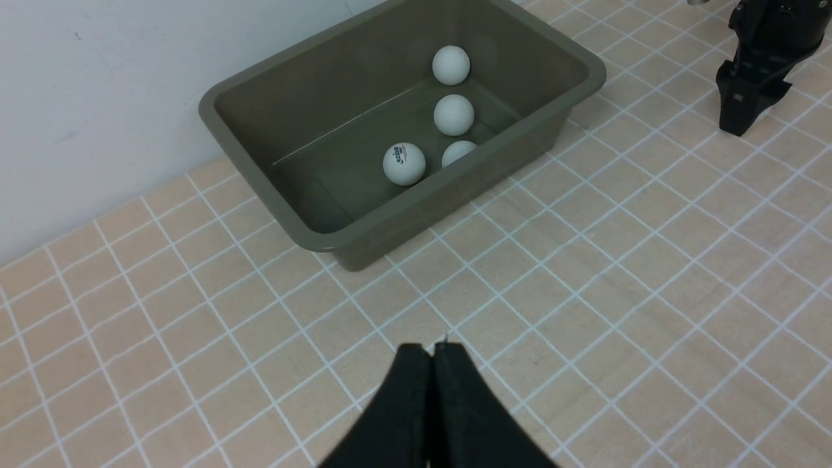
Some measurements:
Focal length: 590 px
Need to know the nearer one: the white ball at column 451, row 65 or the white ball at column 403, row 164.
The closer one is the white ball at column 403, row 164.

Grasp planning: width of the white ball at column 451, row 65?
Close to 1.6 in.

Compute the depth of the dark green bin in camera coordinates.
Its depth is about 23.5 in.

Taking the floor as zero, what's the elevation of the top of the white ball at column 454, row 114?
Its top is 1.7 in up.

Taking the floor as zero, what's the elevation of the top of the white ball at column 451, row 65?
It reaches 1.9 in.

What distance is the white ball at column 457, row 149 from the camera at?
I'd say 21.3 in.

